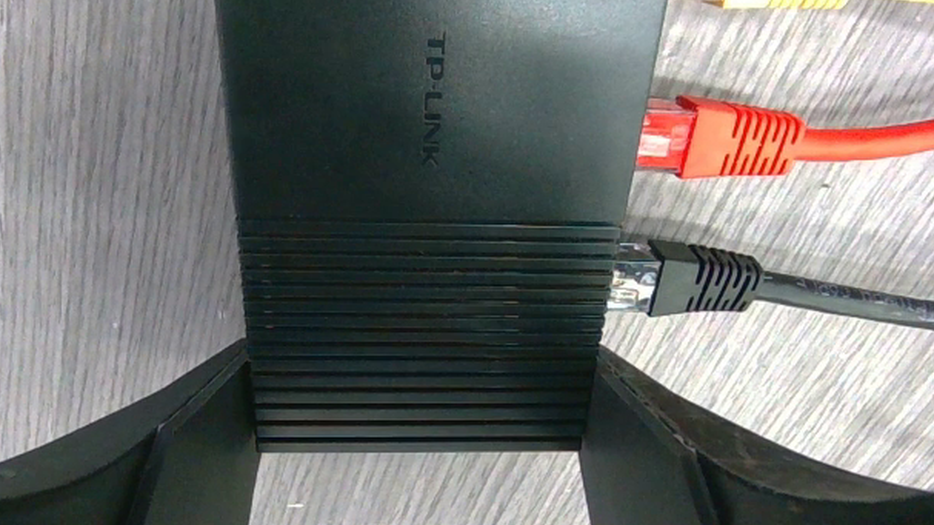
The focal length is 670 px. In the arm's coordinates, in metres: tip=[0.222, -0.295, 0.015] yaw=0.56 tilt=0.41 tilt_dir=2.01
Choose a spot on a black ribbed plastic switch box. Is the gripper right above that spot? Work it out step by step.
Black ribbed plastic switch box: pixel (439, 130)
Where the gripper would land: (414, 351)
Error right in the image ≈ 0.004 m
Error up in the image ≈ 0.057 m
Image right, in the arm's axes = (cos(yaw), sin(yaw)) = (cos(0.56), sin(0.56)) = (0.847, 0.531)
Image up, in the arm's axes = (-sin(yaw), cos(yaw)) = (-0.531, 0.847)
Move = error right × image right + error up × image up = 0.004 × (0.847, 0.531) + 0.057 × (-0.531, 0.847) = (-0.027, 0.050) m
New position = tip + move = (0.222, -0.295) + (-0.027, 0.050) = (0.195, -0.245) m
Length of the move = √((-0.027)² + 0.050²) = 0.057 m
Lined up (within 0.02 m)? 0.057 ≥ 0.02, so no
